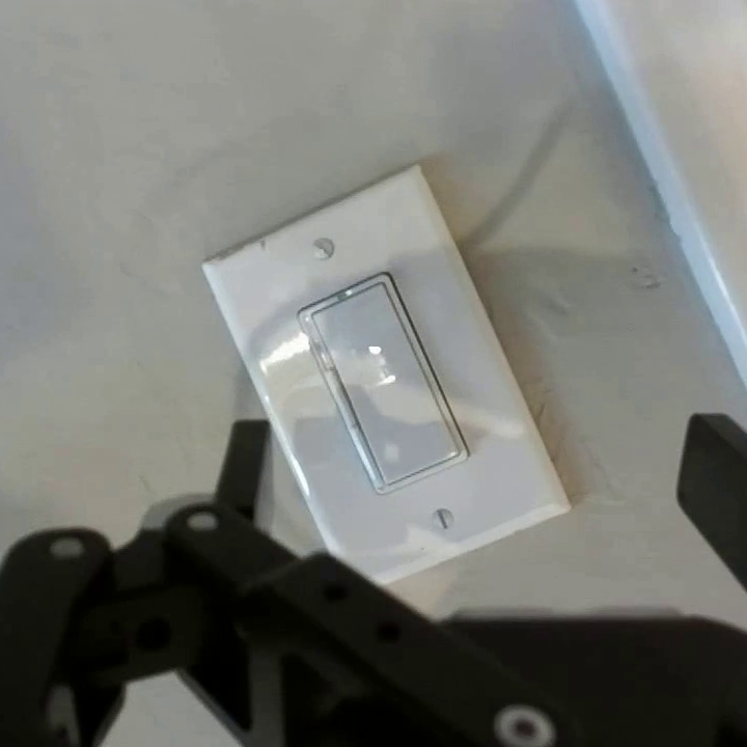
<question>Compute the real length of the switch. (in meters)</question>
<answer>0.065</answer>
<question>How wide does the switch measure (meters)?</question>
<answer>0.033</answer>
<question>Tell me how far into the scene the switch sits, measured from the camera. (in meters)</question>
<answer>0.245</answer>
